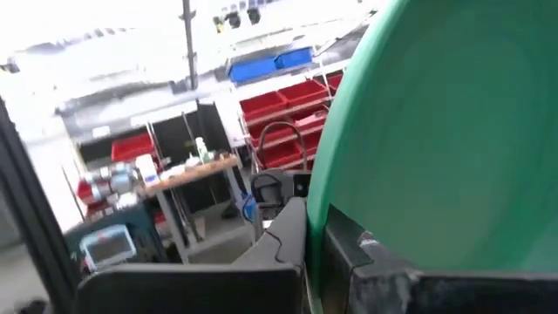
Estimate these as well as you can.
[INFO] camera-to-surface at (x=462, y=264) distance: 5.9 inches.
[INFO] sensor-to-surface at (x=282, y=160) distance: 128.2 inches.
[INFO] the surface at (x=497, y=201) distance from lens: 5.9 inches.
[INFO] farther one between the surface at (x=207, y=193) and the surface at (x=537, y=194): The surface at (x=207, y=193).
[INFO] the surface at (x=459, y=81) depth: 4.6 inches.
